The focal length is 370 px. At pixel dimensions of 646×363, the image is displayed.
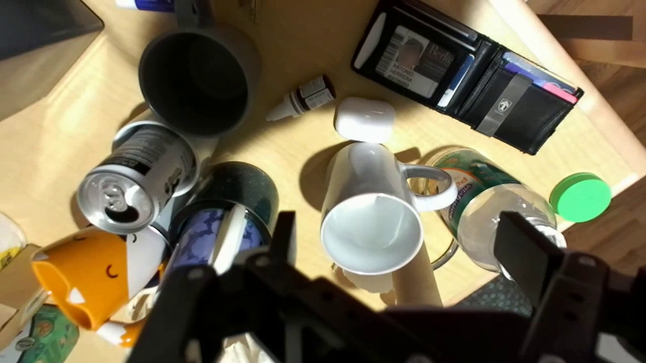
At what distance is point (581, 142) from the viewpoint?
410 mm

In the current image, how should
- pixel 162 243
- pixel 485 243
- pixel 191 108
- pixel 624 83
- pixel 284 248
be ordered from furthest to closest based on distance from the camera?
pixel 624 83 > pixel 162 243 > pixel 191 108 > pixel 485 243 > pixel 284 248

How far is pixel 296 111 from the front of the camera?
0.369m

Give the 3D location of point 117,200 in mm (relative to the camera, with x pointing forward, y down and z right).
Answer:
(282, 14, -158)

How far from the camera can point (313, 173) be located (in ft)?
1.414

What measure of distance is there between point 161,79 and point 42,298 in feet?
1.286

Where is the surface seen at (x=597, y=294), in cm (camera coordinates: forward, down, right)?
(9.2, 2.8, 6.8)

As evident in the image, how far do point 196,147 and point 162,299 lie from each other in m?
0.253

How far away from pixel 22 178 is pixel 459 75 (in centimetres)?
51.1

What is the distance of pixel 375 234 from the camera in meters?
0.361

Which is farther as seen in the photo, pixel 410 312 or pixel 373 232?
pixel 373 232

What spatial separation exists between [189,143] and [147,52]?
79mm

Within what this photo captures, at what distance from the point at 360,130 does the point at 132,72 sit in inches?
9.50

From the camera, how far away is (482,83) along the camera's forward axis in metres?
0.371

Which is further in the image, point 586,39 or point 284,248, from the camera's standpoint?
point 586,39

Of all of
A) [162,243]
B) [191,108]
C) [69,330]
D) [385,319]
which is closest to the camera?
[385,319]

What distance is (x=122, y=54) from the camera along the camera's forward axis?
37.1 centimetres

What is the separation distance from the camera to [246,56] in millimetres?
317

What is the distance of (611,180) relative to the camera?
434mm

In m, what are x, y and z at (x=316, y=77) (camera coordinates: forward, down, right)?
(0.378, -0.108, -0.010)

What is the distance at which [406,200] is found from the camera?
0.996 ft

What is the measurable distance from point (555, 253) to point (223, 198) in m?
0.290

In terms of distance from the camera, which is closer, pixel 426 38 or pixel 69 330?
pixel 426 38
